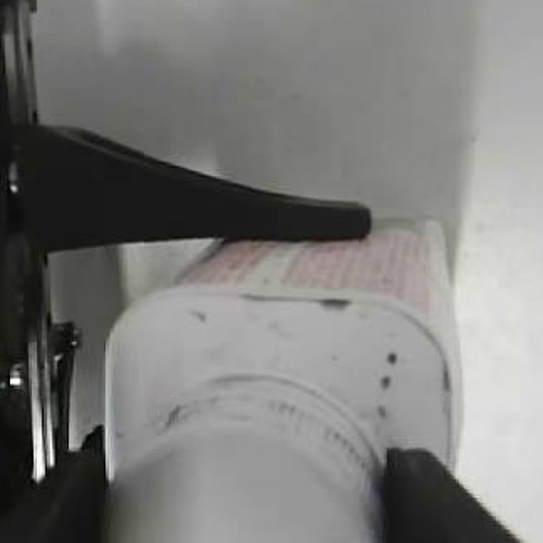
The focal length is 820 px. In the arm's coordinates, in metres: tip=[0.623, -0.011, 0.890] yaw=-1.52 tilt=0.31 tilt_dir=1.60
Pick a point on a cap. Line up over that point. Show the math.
Cap: pixel (242, 535)
Spot straight below the gripper: (247, 510)
Offset right in the image ≈ 0.003 m
Offset up in the image ≈ 0.008 m (measured parallel to the ground, though from here the point appears below the landing spot)
Image right, in the arm's axes = (cos(yaw), sin(yaw)) = (cos(-1.52), sin(-1.52)) = (0.051, -0.999)
Image up, in the arm's axes = (-sin(yaw), cos(yaw)) = (0.999, 0.051)
Move = offset right · image right + offset up · image up = 0.003 · (0.051, -0.999) + 0.008 · (0.999, 0.051) = (0.008, -0.003) m
Target = tip + move = (0.623, -0.011) + (0.008, -0.003) = (0.631, -0.014) m
Distance to move = √(0.008² + (-0.003)²) = 0.009 m
Lined up before the move (within 0.02 m)? 0.009 < 0.02, so yes
